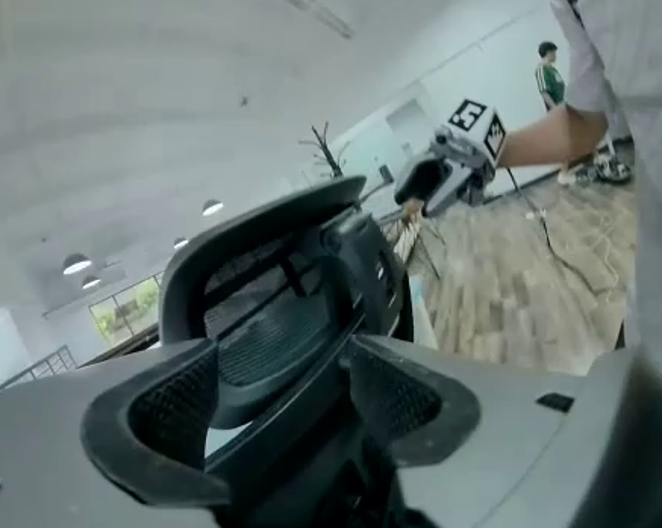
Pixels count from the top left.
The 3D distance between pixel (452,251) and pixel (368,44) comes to 4.40 m.
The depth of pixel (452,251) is 3.30 m.
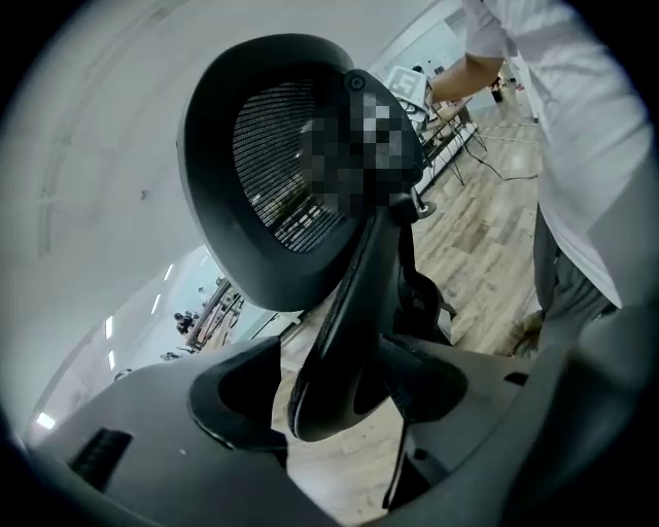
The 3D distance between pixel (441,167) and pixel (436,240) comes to 1.75 m.
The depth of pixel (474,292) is 0.96 m.
